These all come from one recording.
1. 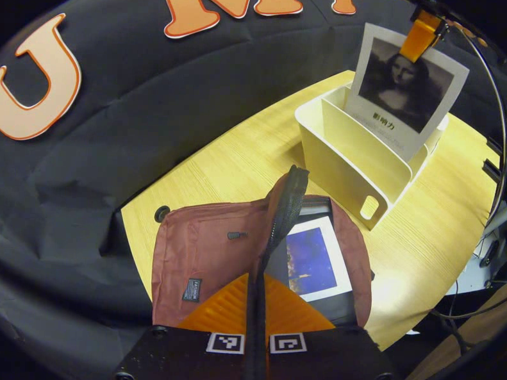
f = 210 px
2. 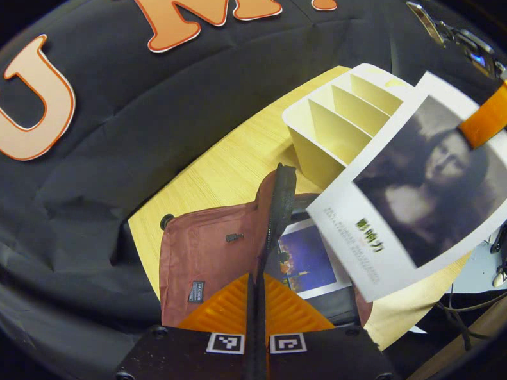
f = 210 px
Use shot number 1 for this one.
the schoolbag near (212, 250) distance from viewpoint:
32.7cm
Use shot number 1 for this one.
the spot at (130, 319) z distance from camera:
43.5cm
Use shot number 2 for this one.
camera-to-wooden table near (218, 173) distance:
57.7cm
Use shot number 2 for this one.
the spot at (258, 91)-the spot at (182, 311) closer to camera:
the spot at (182, 311)
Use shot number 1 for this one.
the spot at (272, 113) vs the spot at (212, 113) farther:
the spot at (272, 113)
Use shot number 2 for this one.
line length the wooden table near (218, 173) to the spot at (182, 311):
41.6cm
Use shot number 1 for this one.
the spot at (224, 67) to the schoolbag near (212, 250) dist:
46.2cm
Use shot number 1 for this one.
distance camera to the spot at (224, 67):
41.2cm
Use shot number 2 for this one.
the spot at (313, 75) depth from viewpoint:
68.5cm
